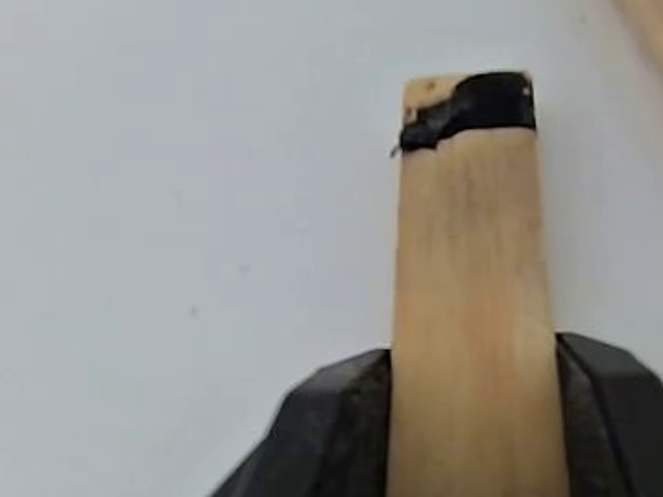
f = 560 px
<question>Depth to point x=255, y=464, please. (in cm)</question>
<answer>6.5 cm</answer>
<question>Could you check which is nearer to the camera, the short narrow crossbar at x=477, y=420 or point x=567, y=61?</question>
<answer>the short narrow crossbar at x=477, y=420</answer>
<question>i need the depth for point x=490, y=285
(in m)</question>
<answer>0.093 m</answer>
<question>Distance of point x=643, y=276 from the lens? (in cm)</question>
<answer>9.8 cm</answer>
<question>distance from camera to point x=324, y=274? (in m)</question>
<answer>0.117 m</answer>
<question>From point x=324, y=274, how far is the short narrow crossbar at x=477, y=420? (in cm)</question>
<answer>4.8 cm</answer>
